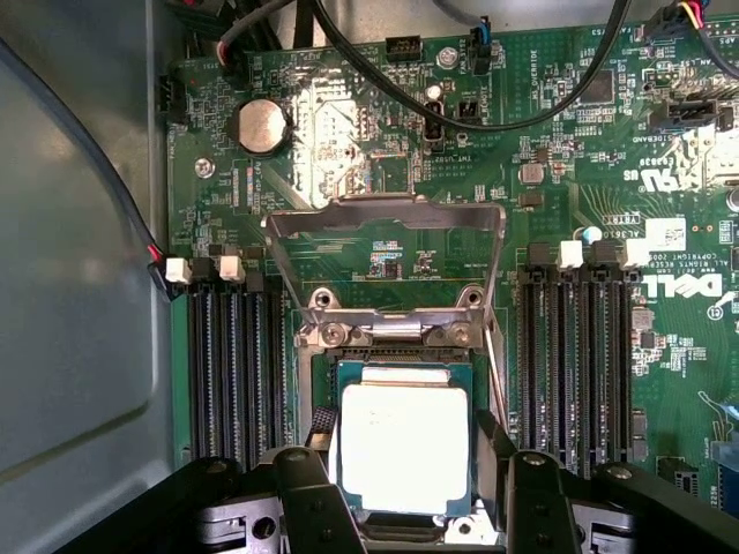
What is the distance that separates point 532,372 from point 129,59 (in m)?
0.184

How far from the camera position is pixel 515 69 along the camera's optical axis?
164 millimetres

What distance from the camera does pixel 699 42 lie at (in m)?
0.156

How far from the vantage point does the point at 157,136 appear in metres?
0.177

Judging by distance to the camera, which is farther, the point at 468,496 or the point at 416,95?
the point at 416,95

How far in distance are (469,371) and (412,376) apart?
20mm

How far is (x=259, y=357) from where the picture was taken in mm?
176

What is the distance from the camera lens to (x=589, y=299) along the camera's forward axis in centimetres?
15.8

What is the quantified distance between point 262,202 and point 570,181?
11.5 centimetres

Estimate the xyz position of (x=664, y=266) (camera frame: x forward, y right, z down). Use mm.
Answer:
(159, 104, -6)

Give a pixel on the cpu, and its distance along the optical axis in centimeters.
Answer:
[404,444], 14.2 centimeters

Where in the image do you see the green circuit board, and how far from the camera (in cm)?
(380, 139), 17.1 cm

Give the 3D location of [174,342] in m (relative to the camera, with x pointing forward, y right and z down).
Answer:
(0.180, -0.077, 0.024)

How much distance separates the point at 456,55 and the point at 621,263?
9.4 centimetres

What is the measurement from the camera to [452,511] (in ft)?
0.470

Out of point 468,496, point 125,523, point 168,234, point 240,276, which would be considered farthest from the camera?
point 168,234

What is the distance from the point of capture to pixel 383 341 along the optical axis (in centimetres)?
16.6

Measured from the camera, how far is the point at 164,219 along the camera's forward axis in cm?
18.1

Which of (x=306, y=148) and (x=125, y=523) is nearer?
(x=125, y=523)
